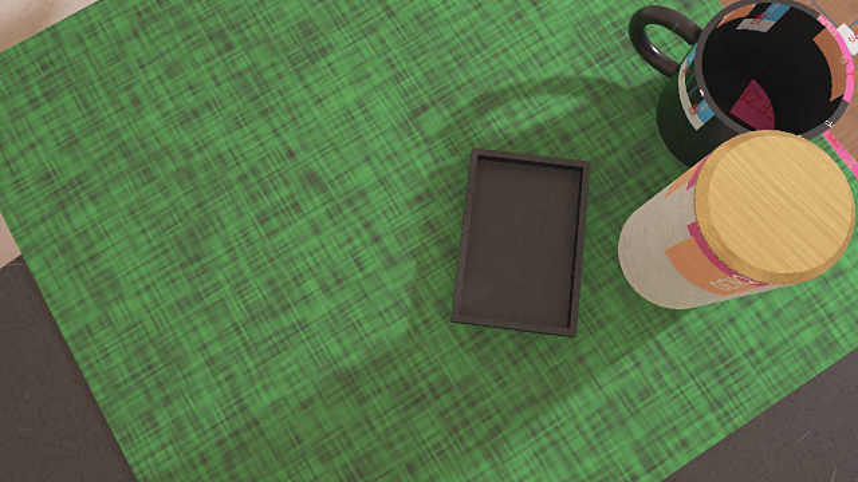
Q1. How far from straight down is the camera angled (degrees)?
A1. 11

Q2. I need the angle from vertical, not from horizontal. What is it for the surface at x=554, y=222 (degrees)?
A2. 90

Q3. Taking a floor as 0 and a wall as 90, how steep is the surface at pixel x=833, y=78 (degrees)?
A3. 87

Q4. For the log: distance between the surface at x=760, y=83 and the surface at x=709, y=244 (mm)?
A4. 190

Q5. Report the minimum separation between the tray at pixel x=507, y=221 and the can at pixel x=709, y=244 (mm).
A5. 21

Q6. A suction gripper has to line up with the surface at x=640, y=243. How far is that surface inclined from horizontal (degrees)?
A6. 90

